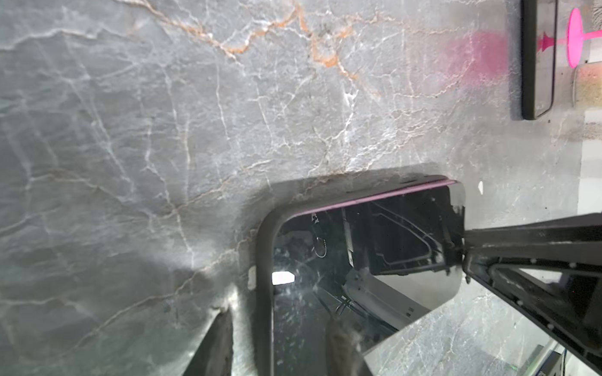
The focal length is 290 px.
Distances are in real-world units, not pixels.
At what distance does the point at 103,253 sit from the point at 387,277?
126mm

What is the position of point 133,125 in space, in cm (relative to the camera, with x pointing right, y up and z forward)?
(-5.0, 1.8, 8.1)

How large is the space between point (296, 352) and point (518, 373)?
1.276 ft

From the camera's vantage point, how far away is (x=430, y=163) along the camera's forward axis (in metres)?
0.197

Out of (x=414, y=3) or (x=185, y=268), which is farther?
(x=414, y=3)

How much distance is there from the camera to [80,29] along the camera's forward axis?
70 millimetres

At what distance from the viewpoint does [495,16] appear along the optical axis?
9.51 inches

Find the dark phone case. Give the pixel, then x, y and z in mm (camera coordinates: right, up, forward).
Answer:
(262,309), at (-15, -43, 113)

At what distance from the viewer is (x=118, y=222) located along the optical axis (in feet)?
0.271

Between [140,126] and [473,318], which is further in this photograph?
[473,318]

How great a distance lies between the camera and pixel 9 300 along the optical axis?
0.069m

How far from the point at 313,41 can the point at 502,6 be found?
8.96 inches

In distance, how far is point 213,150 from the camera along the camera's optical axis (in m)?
0.098

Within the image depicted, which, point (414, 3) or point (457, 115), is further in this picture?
point (457, 115)

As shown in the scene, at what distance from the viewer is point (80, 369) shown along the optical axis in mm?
82

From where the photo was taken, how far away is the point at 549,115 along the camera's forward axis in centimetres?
37.3

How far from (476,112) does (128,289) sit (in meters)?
0.257

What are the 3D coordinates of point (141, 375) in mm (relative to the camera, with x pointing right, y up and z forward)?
(-51, -55, 93)
